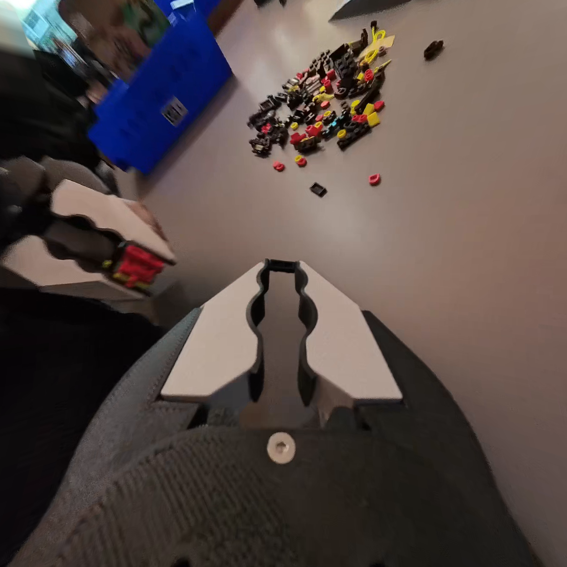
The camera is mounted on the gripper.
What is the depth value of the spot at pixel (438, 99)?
Approx. 18.1 cm.
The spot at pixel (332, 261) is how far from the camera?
Approx. 17.7 cm.
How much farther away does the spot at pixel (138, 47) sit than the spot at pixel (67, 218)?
Approx. 29.1 cm.
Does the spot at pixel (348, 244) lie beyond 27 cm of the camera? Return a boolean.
False
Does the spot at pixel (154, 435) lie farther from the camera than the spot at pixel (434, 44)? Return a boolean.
False
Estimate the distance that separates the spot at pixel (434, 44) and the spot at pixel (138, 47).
Approx. 53.0 cm.
